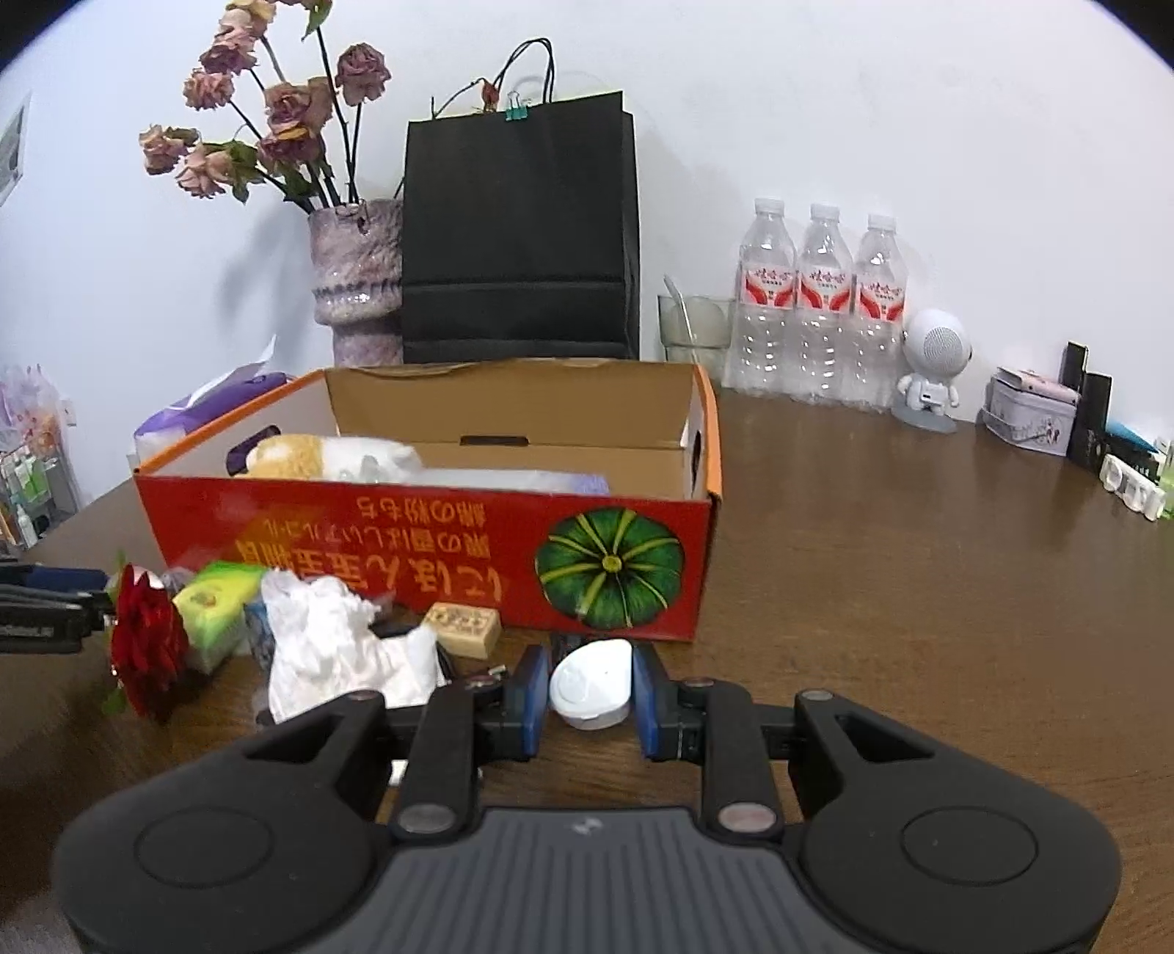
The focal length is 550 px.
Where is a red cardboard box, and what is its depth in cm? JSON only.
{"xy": [439, 535], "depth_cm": 22.2}
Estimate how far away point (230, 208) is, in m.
0.648
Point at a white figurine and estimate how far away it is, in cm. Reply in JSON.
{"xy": [932, 366], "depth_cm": 48.9}
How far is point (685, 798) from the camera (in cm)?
16.5
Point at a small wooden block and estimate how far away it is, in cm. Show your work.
Location: (461, 627)
Opposite edges: (422, 626), (500, 637)
Apparent size = √((500 - 422)² + (637 - 626)²) = 79 px
Actual size ≈ 3.4 cm
Distance = focal length × actual size / apparent size = 550 × 3.4 / 79 = 23.7 cm
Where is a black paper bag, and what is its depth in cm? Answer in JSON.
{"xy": [521, 235], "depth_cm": 49.4}
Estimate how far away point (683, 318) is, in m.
0.555
